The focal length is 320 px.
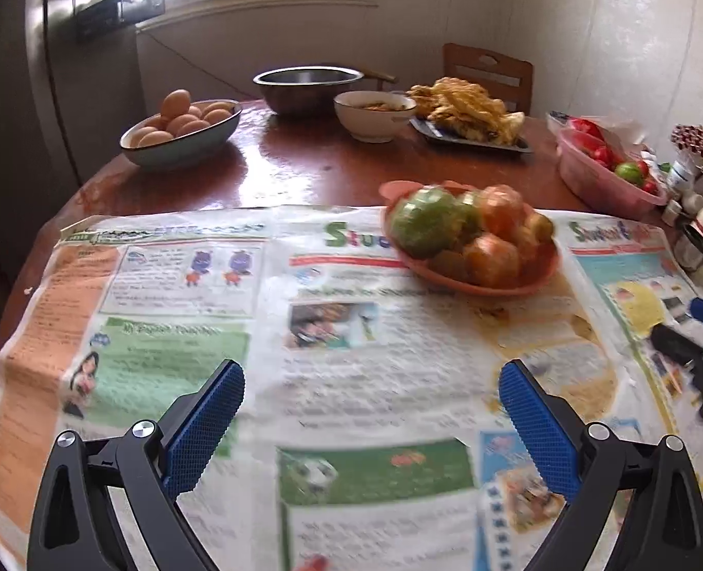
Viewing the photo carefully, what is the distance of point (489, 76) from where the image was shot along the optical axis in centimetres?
97.3

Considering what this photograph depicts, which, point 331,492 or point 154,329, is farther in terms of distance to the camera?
point 154,329

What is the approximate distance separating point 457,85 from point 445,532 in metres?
0.563

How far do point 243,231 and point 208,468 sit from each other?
7.50 inches

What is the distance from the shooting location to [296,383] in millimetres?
176

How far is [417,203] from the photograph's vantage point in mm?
206

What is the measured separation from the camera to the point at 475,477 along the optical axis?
140 mm

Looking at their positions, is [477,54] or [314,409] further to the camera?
[477,54]

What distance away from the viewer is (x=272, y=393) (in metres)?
0.171

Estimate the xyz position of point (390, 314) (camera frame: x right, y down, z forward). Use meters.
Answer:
(0.026, 0.020, 0.212)

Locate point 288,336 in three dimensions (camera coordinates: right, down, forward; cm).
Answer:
(-4.0, 3.2, 19.7)

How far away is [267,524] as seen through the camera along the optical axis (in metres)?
0.120

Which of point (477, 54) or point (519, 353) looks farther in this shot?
point (477, 54)

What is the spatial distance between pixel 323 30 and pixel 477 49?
584 millimetres

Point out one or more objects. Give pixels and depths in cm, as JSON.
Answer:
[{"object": "steel bowl", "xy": [309, 87], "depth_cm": 39.9}, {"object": "white bowl", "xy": [373, 115], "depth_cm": 36.0}, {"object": "chair", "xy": [489, 74], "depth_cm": 96.8}, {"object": "pink basin", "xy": [602, 177], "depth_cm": 29.8}, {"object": "newspaper", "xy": [319, 341], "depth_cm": 19.6}, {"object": "pink plate", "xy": [478, 287], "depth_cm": 19.9}]

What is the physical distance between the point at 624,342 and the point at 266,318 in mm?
295

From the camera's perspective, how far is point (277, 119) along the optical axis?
0.476 metres

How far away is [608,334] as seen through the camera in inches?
8.01
